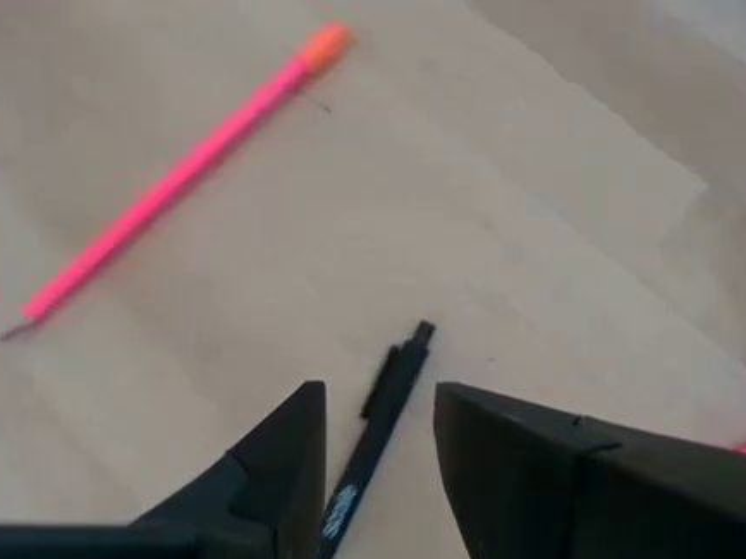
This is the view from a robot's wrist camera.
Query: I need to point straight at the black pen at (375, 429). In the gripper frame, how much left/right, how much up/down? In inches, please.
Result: 0.2 inches right, then 2.3 inches down
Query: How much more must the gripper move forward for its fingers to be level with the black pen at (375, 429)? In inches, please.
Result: 3.3 inches
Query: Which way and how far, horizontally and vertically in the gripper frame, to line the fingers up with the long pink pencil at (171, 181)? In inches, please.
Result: 3.0 inches left, then 1.0 inches up
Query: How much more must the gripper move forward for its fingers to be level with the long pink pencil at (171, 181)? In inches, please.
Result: 5.5 inches
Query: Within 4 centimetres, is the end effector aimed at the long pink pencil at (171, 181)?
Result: no
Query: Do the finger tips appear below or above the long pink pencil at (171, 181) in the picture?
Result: below
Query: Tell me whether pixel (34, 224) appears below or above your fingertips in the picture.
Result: above
